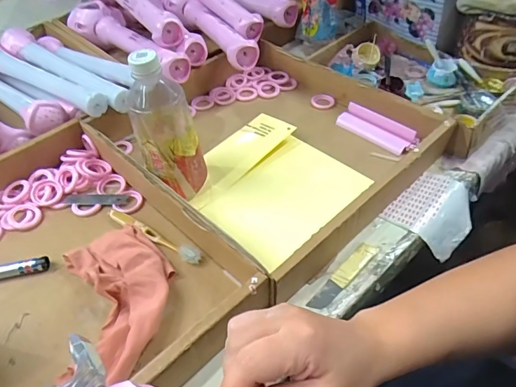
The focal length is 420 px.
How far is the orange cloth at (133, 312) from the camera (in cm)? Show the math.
Edge pixels: (81, 246), (128, 379)
True size parallel to the image plane ≈ 14.3 cm
Size in pixels = √((128 − 81)² + (379 − 246)²) = 141 px
Depth = focal length × true size / size in pixels = 420 × 14.3 / 141 = 42.6 cm
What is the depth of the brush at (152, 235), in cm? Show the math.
Edge pixels: (108, 213), (201, 260)
True size parallel to the image plane ≈ 12.1 cm
Size in pixels = √((201 − 108)² + (260 − 213)²) = 104 px
Depth = focal length × true size / size in pixels = 420 × 12.1 / 104 = 48.9 cm
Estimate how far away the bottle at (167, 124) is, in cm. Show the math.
Edge pixels: (141, 49), (186, 199)
True size parallel to the image plane ≈ 18.0 cm
Size in pixels = √((186 − 141)² + (199 − 49)²) = 157 px
Depth = focal length × true size / size in pixels = 420 × 18.0 / 157 = 48.2 cm
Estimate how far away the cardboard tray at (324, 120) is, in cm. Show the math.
Edge pixels: (87, 122), (453, 129)
True size parallel to the image plane ≈ 51.4 cm
Size in pixels = √((453 − 87)² + (129 − 122)²) = 366 px
Depth = focal length × true size / size in pixels = 420 × 51.4 / 366 = 59.0 cm
